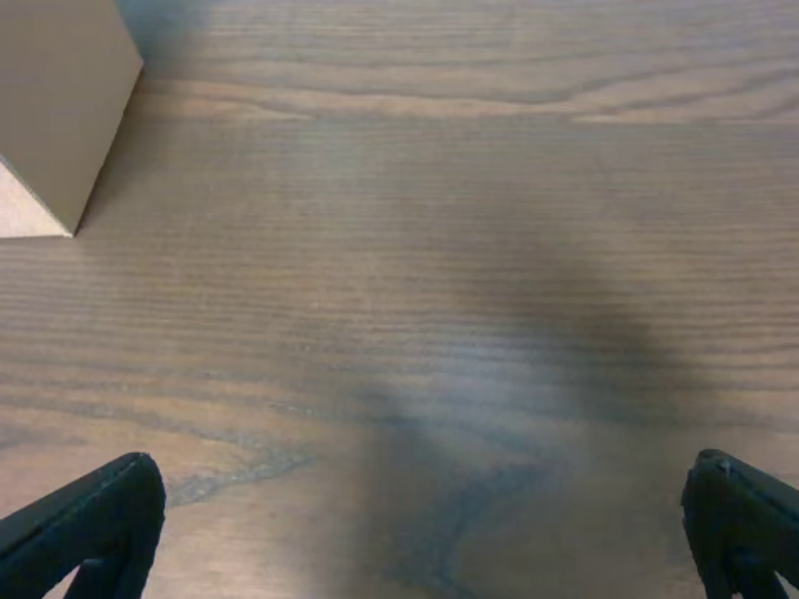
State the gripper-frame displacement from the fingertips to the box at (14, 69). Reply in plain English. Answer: My fingers reach the box at (14, 69) once I move 16.2 centimeters left, 6.5 centimeters up and 15.8 centimeters forward.
